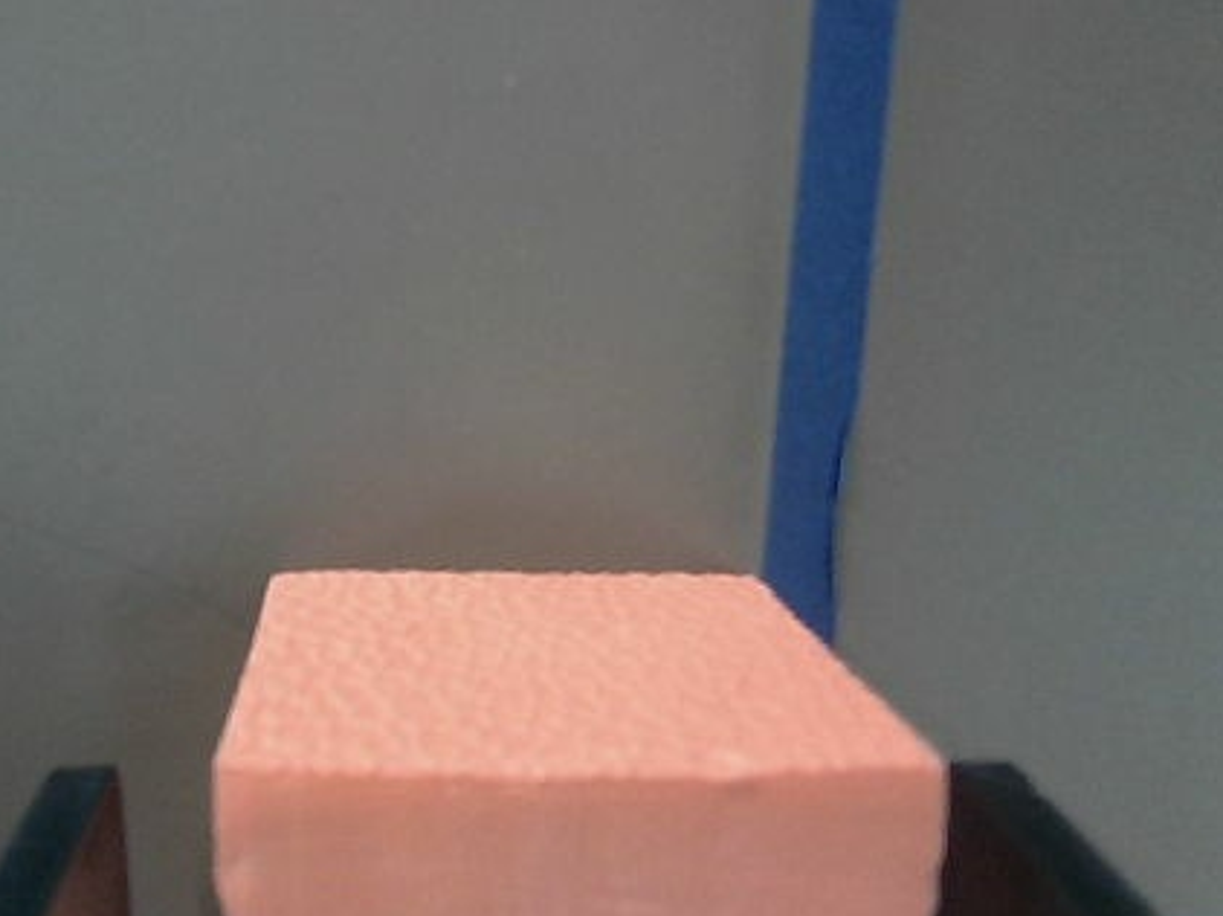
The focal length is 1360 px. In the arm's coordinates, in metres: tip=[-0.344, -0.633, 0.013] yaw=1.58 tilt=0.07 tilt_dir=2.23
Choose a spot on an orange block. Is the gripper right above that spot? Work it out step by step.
Orange block: at (583, 844)
Where the gripper would land: (526, 806)
Offset right in the picture ≈ -0.001 m
Offset up in the picture ≈ 0.016 m (measured parallel to the ground, though from here the point appears below the landing spot)
Picture right, in the arm's axes = (cos(yaw), sin(yaw)) = (cos(1.58), sin(1.58)) = (-0.009, 1.000)
Picture up, in the arm's axes = (-sin(yaw), cos(yaw)) = (-1.000, -0.009)
Move = offset right × picture right + offset up × picture up = -0.001 × (-0.009, 1.000) + 0.016 × (-1.000, -0.009) = (-0.016, -0.001) m
Target = tip + move = (-0.344, -0.633) + (-0.016, -0.001) = (-0.360, -0.634) m
Distance to move = √((-0.016)² + (-0.001)²) = 0.016 m
Lined up (within 0.02 m)? 0.016 < 0.02, so yes
